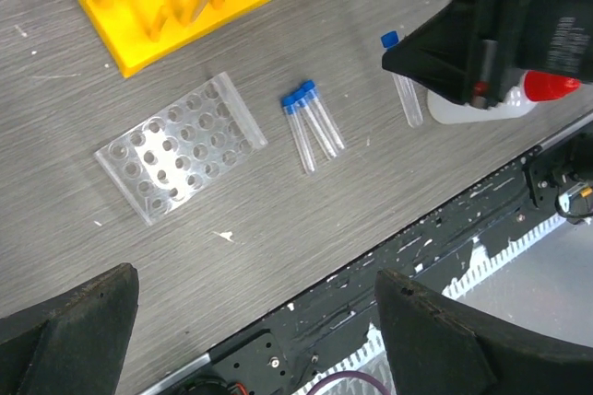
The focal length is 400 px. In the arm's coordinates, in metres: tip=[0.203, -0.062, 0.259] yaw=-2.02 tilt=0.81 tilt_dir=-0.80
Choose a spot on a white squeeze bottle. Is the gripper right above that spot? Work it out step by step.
White squeeze bottle: pixel (542, 87)
Spot straight below the gripper: (171, 213)
Error right in the image ≈ 0.314 m
Error up in the image ≈ 0.115 m
Image right, in the arm's axes = (cos(yaw), sin(yaw)) = (cos(-2.02), sin(-2.02)) = (-0.434, -0.901)
Image up, in the arm's axes = (-sin(yaw), cos(yaw)) = (0.901, -0.434)
Move = error right · image right + error up · image up = 0.314 · (-0.434, -0.901) + 0.115 · (0.901, -0.434) = (-0.033, -0.333) m
New position = tip + move = (0.203, -0.062) + (-0.033, -0.333) = (0.170, -0.395) m
Distance to move = √((-0.033)² + (-0.333)²) = 0.335 m
Lined up (within 0.02 m)? 0.335 ≥ 0.02, so no
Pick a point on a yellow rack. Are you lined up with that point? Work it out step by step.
Yellow rack: pixel (146, 28)
Spot straight below the gripper: (171, 213)
Error right in the image ≈ -0.019 m
Error up in the image ≈ 0.160 m
Image right, in the arm's axes = (cos(yaw), sin(yaw)) = (cos(-2.02), sin(-2.02)) = (-0.434, -0.901)
Image up, in the arm's axes = (-sin(yaw), cos(yaw)) = (0.901, -0.434)
Move = error right · image right + error up · image up = -0.019 · (-0.434, -0.901) + 0.160 · (0.901, -0.434) = (0.152, -0.052) m
New position = tip + move = (0.203, -0.062) + (0.152, -0.052) = (0.355, -0.114) m
Distance to move = √(0.152² + (-0.052)²) = 0.161 m
Lined up (within 0.02 m)? 0.161 ≥ 0.02, so no
